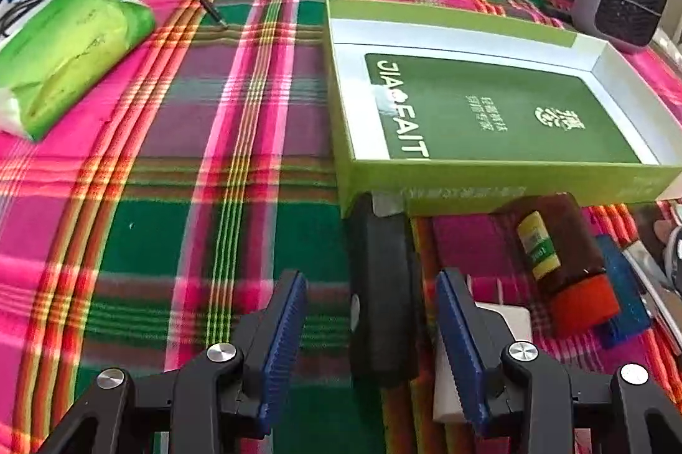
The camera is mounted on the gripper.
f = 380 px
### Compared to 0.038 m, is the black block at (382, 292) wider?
no

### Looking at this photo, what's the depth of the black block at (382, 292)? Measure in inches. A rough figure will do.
Around 5 in.

